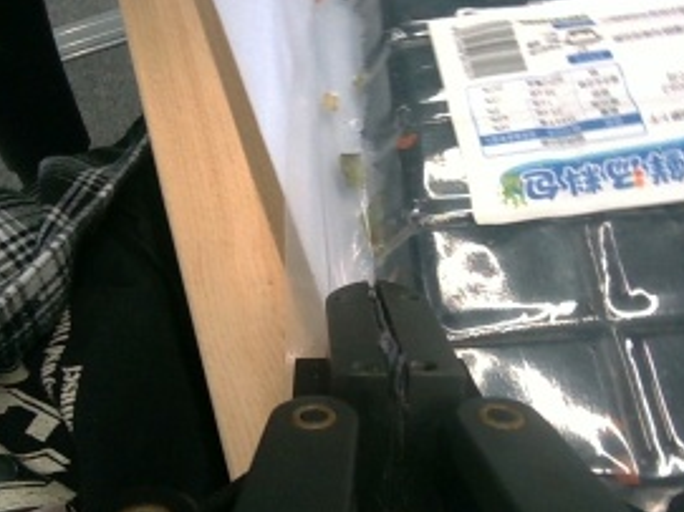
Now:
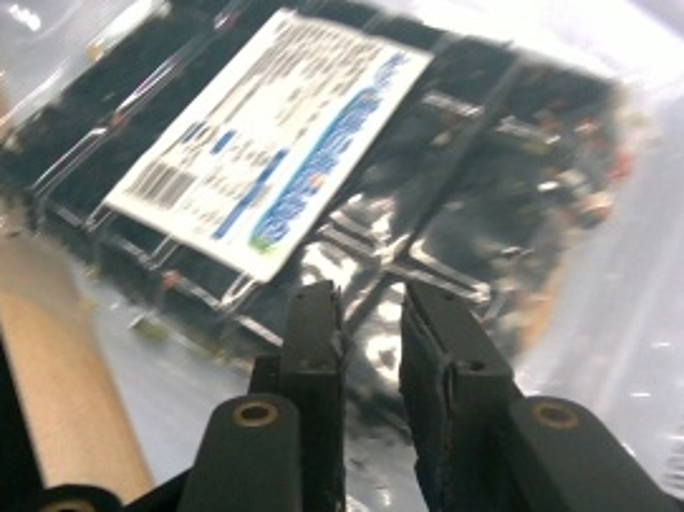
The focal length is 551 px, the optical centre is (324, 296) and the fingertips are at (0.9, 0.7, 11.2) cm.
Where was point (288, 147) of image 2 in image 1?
[648, 118]
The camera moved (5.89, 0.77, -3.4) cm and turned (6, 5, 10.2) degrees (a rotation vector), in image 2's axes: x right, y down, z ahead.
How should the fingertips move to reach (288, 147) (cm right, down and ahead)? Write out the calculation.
Match in image 1: (648, 118)
Lens distortion: small
Without the rotation = (648, 118) rotated by (-6, -5, -10.2) degrees = (549, 140)
Shift in x = 549 - 288 = 261 px
Pixels from centre = 549 - 324 = 225 px
Depth = (focal length * move right - pixels from centre * move ahead) / shift = (551 * 5.89 - 225 * (-3.4)) / 261 = (3245.39 - (-765)) / 261 = 4010.39 / 261 = 15.4 cm
Right of the camera = (x - centre x) * depth / focal length = (288 - 324) * 15.4 / 551 = -1.0 cm
Down from the camera = (y - centre y) * depth / focal length = (147 - 296) * 15.4 / 551 = -4.2 cm
From the fingertips = (right, down, depth) - fingertips = (-1.0, -4.2, 15.4) - (0.9, 0.7, 11.2) = (-1.9, -4.9, 4.2) cm
Between the fingers? no
